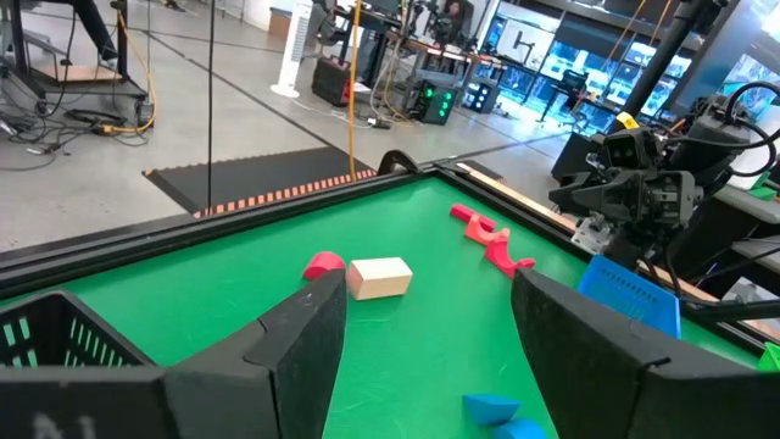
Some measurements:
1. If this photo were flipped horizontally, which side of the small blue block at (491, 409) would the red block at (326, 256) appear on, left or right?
right
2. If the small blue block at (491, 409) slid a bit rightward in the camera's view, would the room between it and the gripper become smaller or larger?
larger
